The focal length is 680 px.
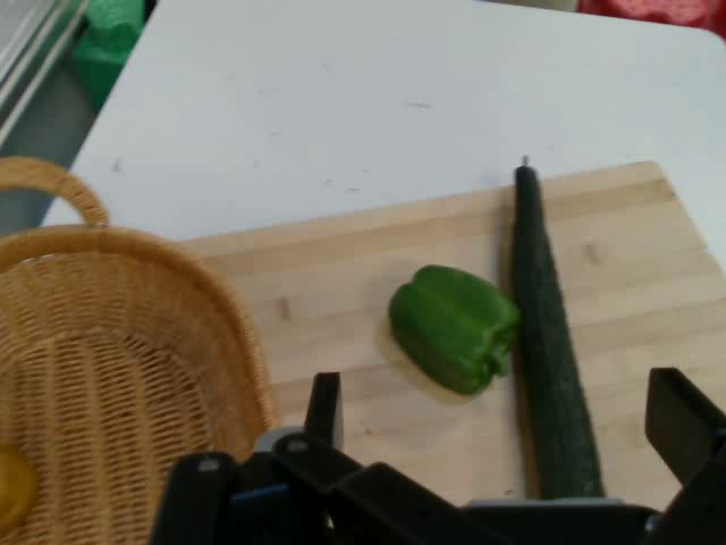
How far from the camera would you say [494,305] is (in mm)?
440

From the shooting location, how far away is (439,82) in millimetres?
658

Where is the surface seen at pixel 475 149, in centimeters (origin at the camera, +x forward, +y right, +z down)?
(61.1, 10.0, -10.9)

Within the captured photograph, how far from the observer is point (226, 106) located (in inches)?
25.27

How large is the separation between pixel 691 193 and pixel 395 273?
0.266m

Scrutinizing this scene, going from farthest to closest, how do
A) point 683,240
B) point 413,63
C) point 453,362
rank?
point 413,63, point 683,240, point 453,362

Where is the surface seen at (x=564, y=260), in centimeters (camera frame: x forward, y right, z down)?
(53.0, 15.5, -0.9)

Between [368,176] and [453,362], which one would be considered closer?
[453,362]

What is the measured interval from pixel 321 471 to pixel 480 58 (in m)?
0.616

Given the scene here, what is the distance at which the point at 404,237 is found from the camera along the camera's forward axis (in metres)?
0.537

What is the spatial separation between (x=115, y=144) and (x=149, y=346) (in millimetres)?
223

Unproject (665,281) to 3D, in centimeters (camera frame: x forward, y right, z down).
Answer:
(52.2, 22.7, 0.7)

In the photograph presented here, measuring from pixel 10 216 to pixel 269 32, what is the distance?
0.303 metres

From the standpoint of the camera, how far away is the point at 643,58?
0.672 meters

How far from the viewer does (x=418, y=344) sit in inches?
17.92

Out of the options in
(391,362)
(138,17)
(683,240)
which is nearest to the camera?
(391,362)

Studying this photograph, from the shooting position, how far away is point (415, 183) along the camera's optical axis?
1.938ft

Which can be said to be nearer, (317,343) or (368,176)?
(317,343)

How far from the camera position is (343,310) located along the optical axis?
503 mm

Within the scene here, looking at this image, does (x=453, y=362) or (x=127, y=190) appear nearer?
(x=453, y=362)

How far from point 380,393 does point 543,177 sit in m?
0.251

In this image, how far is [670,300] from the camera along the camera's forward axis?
513 mm

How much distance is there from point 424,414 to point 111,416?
0.209m
